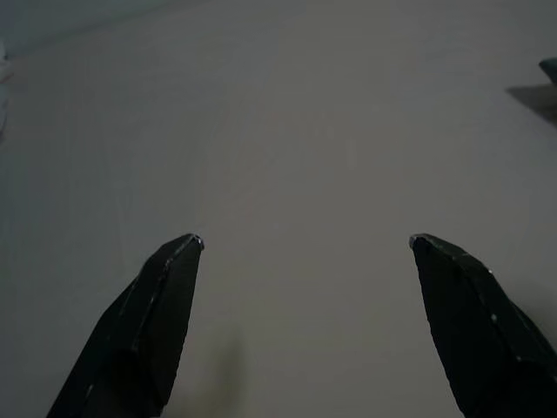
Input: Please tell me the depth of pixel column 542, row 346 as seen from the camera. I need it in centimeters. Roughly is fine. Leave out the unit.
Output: 6
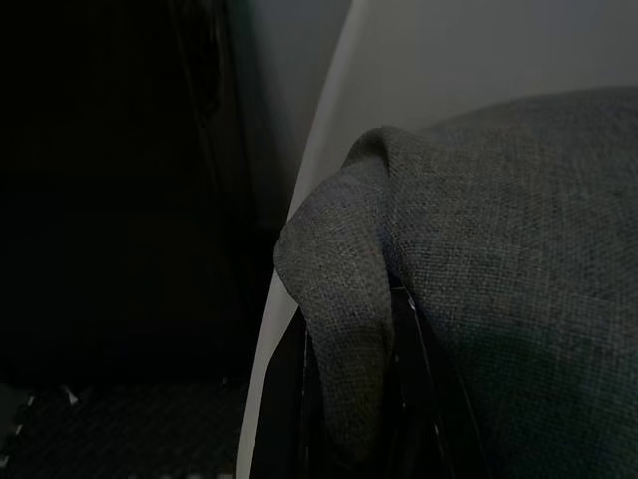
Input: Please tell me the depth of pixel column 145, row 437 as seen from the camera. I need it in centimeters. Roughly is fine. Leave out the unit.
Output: 73
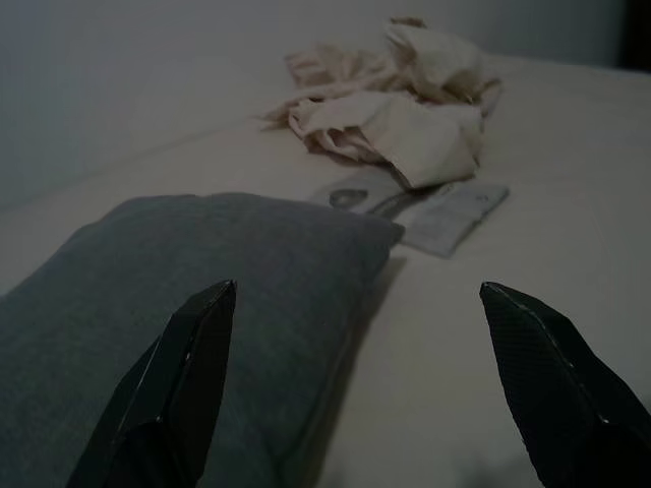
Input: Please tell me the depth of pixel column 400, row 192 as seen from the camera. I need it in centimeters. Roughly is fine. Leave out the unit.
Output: 49
